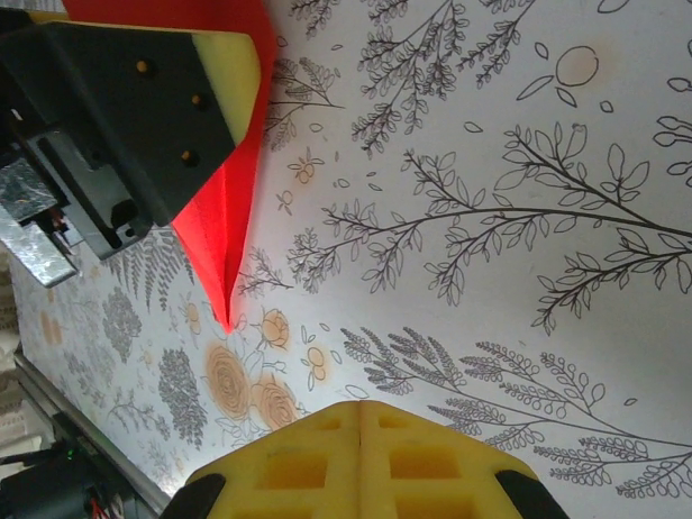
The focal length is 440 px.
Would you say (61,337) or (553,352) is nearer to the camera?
(553,352)

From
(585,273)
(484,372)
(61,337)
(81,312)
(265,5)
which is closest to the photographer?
(585,273)

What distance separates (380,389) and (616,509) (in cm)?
7.5

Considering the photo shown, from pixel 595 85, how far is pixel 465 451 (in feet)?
0.274

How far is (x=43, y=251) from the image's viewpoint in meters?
0.125

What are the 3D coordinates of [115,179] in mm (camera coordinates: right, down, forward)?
(-69, -24, 132)

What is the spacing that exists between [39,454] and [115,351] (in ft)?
0.574

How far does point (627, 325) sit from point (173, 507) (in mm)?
98

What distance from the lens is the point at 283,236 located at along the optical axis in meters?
0.179

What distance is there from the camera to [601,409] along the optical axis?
105 millimetres

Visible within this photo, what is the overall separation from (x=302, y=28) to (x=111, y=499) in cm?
40.8

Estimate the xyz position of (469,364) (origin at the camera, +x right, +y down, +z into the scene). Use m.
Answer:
(0.036, 0.031, 0.129)

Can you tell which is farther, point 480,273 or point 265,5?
point 265,5

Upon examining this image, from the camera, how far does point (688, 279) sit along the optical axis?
0.090m

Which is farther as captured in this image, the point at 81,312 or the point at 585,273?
the point at 81,312

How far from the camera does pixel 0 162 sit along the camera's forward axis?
0.113m

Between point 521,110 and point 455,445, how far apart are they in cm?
8.2

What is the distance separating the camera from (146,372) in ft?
0.985

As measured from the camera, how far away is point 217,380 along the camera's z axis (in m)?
0.234

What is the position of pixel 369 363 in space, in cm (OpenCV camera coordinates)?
(0.8, 3.7, 15.7)

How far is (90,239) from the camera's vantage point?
0.134 m

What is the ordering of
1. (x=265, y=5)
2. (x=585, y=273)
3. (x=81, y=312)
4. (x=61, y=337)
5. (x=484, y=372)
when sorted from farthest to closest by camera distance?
(x=61, y=337) → (x=81, y=312) → (x=265, y=5) → (x=484, y=372) → (x=585, y=273)

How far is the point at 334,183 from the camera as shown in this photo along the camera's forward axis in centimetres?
15.6
